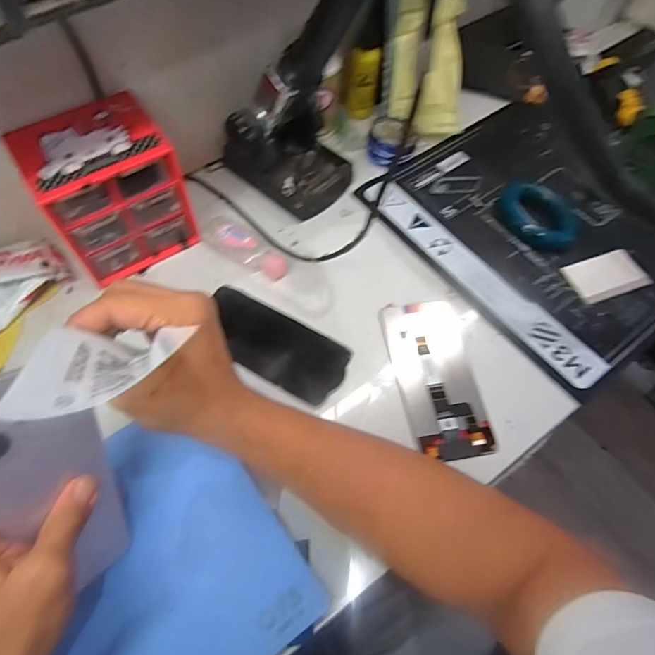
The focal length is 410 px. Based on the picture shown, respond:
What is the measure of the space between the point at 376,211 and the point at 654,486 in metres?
1.13

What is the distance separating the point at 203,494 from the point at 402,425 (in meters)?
0.19

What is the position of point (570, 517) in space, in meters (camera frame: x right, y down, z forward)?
(0.624, 0.493, 1.064)

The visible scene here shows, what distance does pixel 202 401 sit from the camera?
0.812 feet

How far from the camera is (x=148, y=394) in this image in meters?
0.23

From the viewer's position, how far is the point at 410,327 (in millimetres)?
425

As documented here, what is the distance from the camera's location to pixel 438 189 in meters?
0.53

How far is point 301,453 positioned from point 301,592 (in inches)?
4.93

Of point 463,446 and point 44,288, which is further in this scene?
point 44,288

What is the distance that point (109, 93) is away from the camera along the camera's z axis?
40.9 cm

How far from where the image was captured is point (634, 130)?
0.47 meters

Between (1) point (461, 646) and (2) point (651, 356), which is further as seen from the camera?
(2) point (651, 356)

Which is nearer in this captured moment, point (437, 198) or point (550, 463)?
point (437, 198)

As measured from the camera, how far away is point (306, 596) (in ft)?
0.98

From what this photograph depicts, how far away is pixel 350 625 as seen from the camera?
447mm

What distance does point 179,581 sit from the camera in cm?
29.9

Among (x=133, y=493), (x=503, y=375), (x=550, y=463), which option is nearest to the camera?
(x=133, y=493)

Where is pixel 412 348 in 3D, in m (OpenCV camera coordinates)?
(0.082, 0.023, 0.411)

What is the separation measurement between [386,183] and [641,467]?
1.09 m

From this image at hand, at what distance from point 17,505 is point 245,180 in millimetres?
410

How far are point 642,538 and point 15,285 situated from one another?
1368 millimetres

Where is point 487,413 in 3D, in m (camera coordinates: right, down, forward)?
(0.147, 0.080, 0.385)

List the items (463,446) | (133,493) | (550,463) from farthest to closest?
(550,463) > (463,446) > (133,493)
